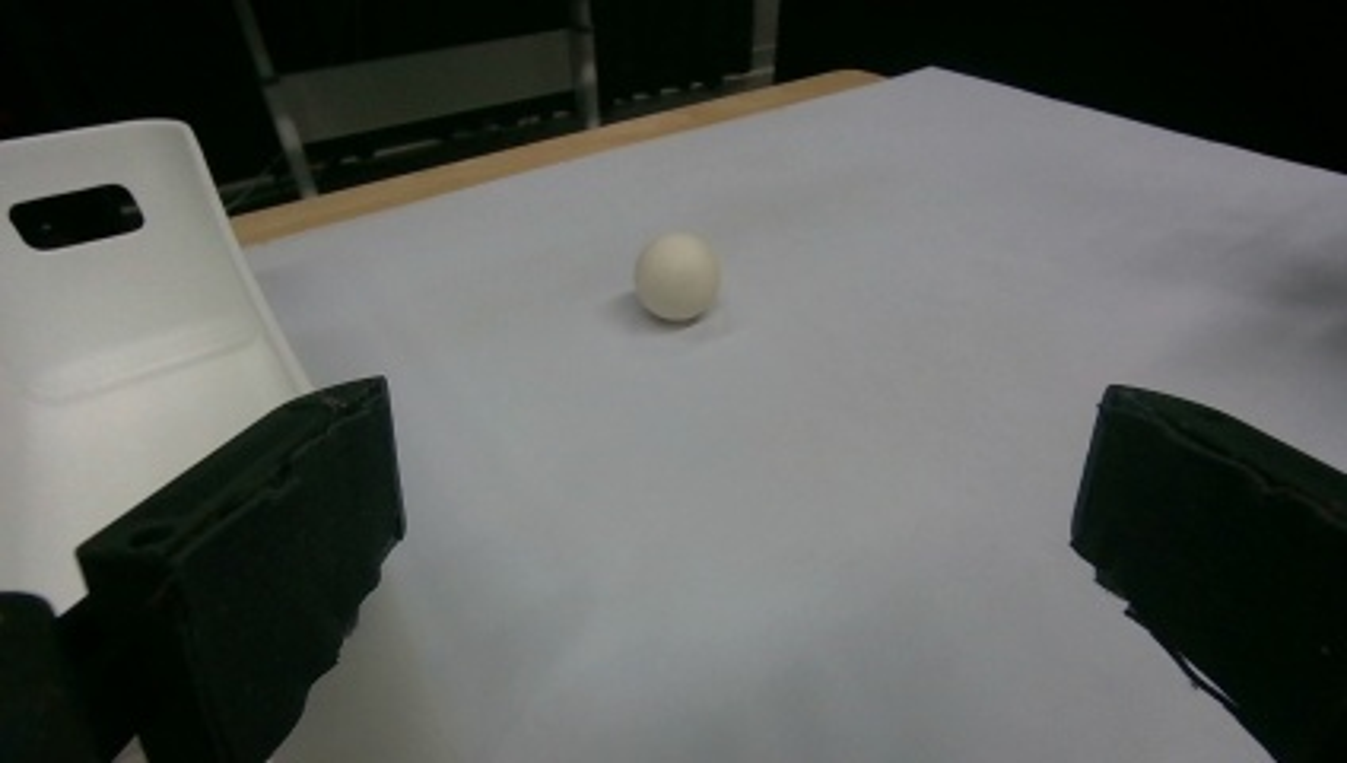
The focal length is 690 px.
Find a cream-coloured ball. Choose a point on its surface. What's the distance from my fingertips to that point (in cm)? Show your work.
Where the fingertips would meet: pixel (736, 421), depth ≈ 11.2 cm
Cream-coloured ball: pixel (681, 262), depth ≈ 30.4 cm
Forward = object depth − fingertip depth = 30.4 − 11.2 = 19.2 cm
Right of the fingertips ≈ -0.6 cm
Down from the fingertips ≈ -5.9 cm
Straight-line distance = √(forward² + right² + down²) = √(19.2² + (-0.6)² + (-5.9)²) = 20.1 cm
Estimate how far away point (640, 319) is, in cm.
32.7
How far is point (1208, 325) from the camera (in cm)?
32.6
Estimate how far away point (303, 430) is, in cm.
7.4
